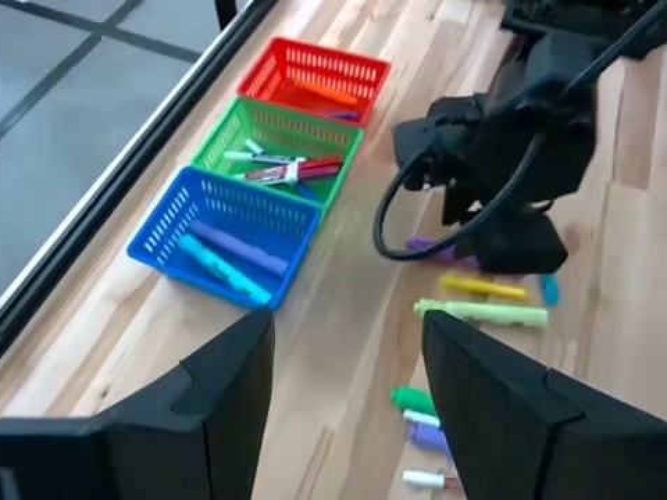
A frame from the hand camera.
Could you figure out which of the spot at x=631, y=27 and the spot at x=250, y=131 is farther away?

The spot at x=250, y=131.

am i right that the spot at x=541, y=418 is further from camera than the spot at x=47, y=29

No.

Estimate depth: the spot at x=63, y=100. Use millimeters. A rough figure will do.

1751 millimetres.

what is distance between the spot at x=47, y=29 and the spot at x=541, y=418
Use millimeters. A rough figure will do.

2544 millimetres.

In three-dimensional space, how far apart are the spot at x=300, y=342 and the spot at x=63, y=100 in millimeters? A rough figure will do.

1828 millimetres.

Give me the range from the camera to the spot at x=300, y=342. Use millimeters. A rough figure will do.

424 millimetres.

